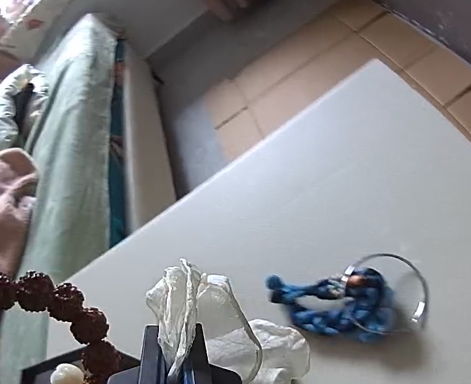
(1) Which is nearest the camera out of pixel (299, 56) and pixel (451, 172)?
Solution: pixel (451, 172)
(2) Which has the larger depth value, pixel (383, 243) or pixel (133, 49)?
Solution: pixel (133, 49)
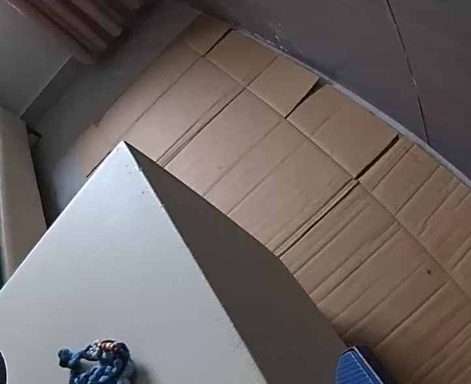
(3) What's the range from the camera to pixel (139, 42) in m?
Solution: 1.523
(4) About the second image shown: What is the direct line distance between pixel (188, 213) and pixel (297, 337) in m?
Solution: 0.137
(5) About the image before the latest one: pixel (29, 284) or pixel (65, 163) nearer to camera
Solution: pixel (29, 284)
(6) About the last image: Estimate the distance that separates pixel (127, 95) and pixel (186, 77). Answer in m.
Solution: 0.286
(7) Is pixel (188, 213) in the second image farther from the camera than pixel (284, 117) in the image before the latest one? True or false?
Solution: False.
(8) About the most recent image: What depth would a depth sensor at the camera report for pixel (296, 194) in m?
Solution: 0.793
